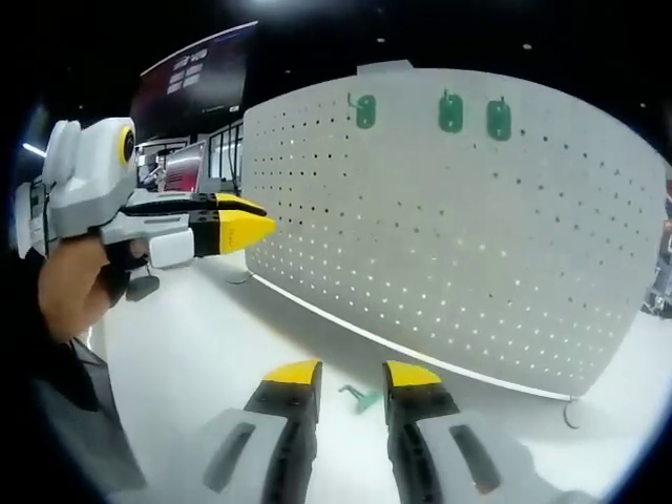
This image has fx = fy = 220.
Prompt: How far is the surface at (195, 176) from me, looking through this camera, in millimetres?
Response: 561 millimeters.

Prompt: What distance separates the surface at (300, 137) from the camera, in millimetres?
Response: 294 millimeters.

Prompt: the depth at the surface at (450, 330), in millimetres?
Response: 248 millimeters.

